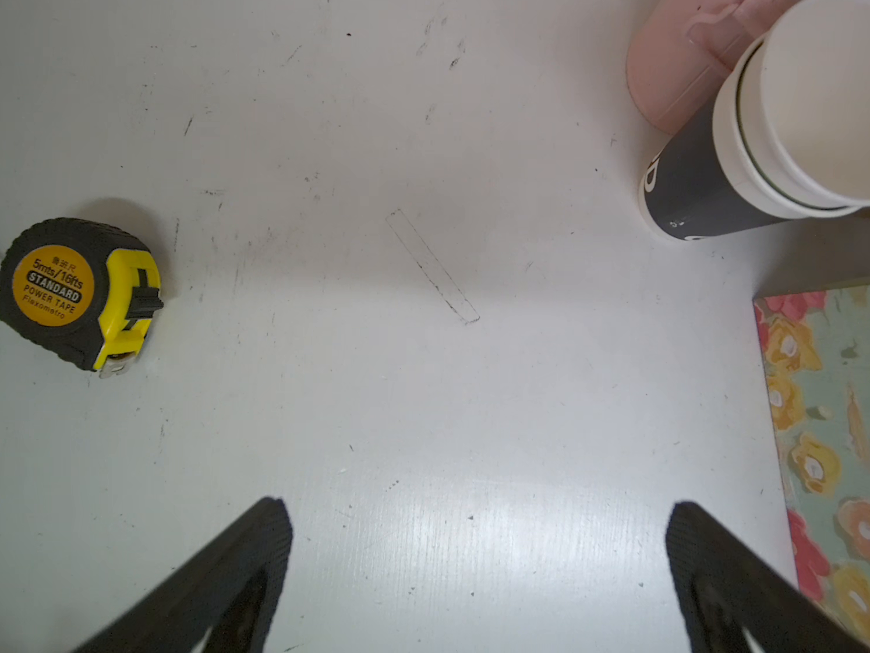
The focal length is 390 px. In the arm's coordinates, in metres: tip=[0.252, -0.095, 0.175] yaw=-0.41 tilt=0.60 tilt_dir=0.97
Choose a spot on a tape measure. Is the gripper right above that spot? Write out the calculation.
Tape measure: pixel (75, 278)
Spot straight below the gripper: (442, 419)
Offset right in the image ≈ -0.200 m
Offset up in the image ≈ 0.079 m
Image right, in the arm's axes = (cos(yaw), sin(yaw)) = (cos(-0.41), sin(-0.41)) = (0.917, -0.399)
Image up, in the arm's axes = (-sin(yaw), cos(yaw)) = (0.399, 0.917)
Move = offset right × image right + offset up × image up = -0.200 × (0.917, -0.399) + 0.079 × (0.399, 0.917) = (-0.152, 0.152) m
Goal = tip + move = (0.252, -0.095) + (-0.152, 0.152) = (0.100, 0.057) m
Length of the move = √((-0.152)² + 0.152²) = 0.215 m
Lined up (within 0.02 m)? 0.215 ≥ 0.02, so no
